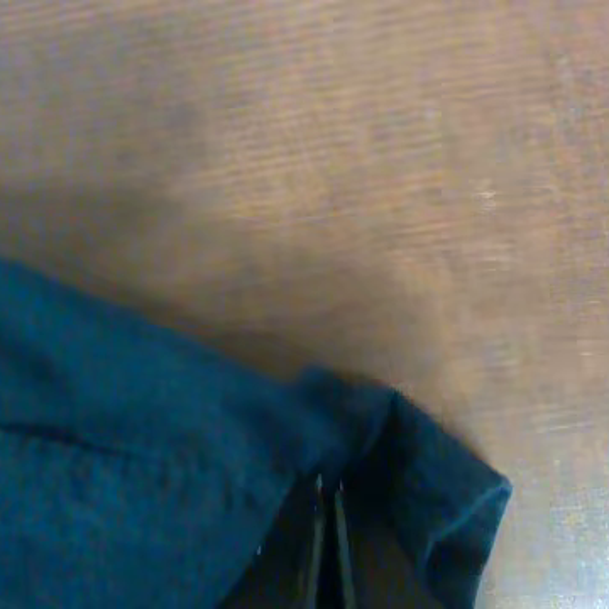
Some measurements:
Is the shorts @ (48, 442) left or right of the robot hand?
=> left
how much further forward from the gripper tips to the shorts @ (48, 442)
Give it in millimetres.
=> ~18 millimetres
